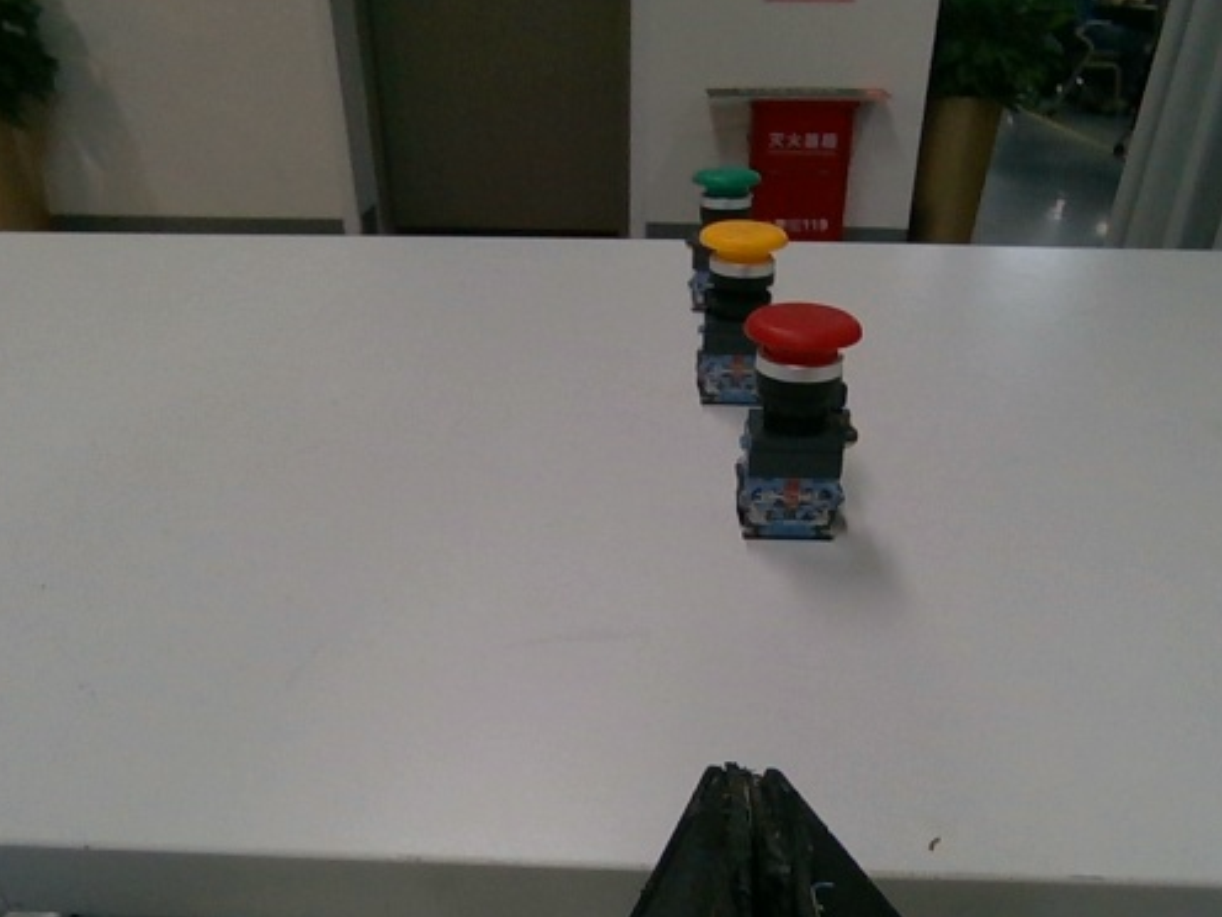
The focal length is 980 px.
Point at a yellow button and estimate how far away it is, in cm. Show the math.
Location: (742, 242)
Opposite edges: (700, 241), (787, 241)
Span in pixels = 787 - 700 = 87 px
True span ≈ 3.8 cm
Depth = focal length × true span / span in pixels = 980 × 3.8 / 87 = 42.8 cm
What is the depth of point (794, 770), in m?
0.257
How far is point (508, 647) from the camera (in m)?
0.301
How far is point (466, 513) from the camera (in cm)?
37.2
